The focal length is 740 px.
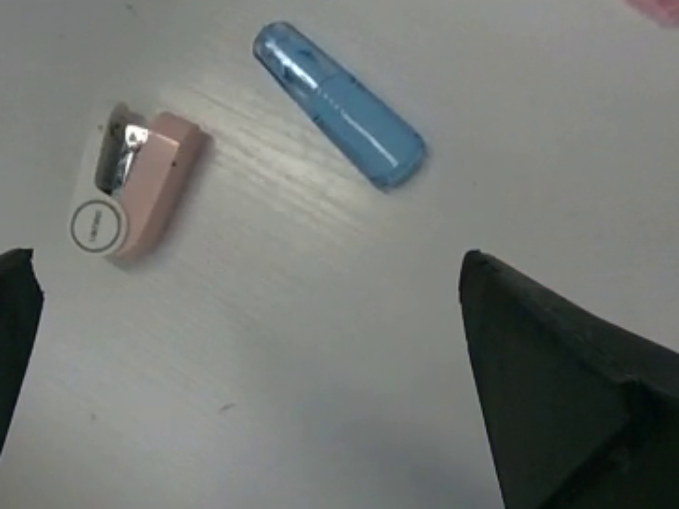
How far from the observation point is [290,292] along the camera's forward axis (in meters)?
0.304

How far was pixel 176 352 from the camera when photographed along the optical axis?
0.307 meters

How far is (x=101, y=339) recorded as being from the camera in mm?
310

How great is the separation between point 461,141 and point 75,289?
0.572 ft

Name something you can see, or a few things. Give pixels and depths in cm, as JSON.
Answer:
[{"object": "blue stick", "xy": [339, 103], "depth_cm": 29.1}]

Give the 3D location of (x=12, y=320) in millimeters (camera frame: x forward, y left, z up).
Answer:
(132, 60, -12)

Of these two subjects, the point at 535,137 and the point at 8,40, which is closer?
the point at 535,137

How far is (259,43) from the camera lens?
299mm

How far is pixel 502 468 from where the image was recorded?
13.0 cm

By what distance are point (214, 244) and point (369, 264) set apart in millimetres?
65

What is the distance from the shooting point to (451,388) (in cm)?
29.8

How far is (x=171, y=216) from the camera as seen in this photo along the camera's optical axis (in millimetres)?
307

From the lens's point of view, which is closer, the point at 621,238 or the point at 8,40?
the point at 621,238

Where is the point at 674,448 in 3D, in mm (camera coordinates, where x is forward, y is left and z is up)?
(75, -32, -18)

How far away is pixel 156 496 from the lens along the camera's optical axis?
30.7 centimetres

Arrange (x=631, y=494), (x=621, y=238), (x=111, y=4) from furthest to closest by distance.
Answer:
1. (x=111, y=4)
2. (x=621, y=238)
3. (x=631, y=494)

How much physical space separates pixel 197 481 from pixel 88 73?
0.592 feet

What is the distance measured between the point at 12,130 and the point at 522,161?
22.2 cm
